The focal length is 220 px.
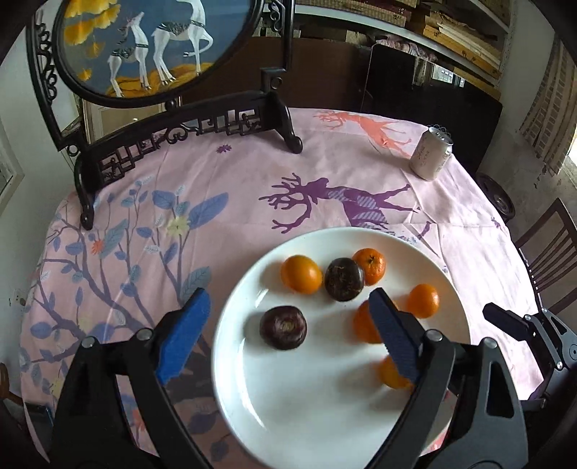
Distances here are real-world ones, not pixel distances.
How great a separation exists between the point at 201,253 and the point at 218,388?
147 millimetres

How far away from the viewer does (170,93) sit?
245 mm

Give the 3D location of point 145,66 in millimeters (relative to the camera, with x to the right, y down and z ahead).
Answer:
(-194, -220, 192)

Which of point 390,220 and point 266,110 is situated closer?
point 390,220

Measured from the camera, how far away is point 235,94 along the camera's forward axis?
30.2 cm

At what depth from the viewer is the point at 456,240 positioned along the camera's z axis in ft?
0.88

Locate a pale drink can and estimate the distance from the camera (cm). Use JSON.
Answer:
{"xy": [431, 153], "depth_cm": 31.8}

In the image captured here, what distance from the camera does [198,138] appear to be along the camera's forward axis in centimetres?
37.2

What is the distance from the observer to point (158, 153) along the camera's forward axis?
33.8 centimetres

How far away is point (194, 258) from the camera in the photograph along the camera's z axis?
0.23 meters

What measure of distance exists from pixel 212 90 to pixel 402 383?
112.7cm

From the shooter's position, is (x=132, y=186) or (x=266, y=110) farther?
(x=266, y=110)

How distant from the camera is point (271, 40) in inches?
27.23

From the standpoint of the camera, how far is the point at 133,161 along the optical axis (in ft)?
0.95

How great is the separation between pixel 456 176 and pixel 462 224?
16.1 centimetres

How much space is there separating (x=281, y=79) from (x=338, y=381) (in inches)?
16.82

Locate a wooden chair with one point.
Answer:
(548, 252)

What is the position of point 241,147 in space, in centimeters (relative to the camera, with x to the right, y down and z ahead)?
(-8.2, -14.0, 35.9)

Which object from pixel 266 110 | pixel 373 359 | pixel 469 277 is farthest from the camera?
pixel 266 110

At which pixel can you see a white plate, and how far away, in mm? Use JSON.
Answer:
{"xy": [307, 397], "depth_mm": 152}
